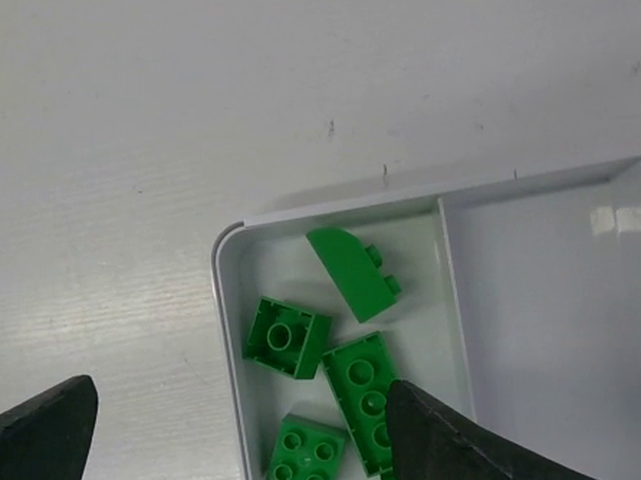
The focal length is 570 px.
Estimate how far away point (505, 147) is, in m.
0.270
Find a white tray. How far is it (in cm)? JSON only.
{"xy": [549, 316], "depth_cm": 26.3}
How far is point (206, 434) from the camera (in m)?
0.302
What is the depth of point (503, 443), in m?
0.097
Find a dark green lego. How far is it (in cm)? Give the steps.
Position in the image: (370, 292)
Edge pixels: (332, 227), (383, 310)
Apparent size = sqrt((383 - 332)^2 + (310 - 227)^2) = 97 px
Actual size ≈ 4.3 cm
Depth = focal length * actual size / apparent size = 570 * 4.3 / 97 = 25.3 cm
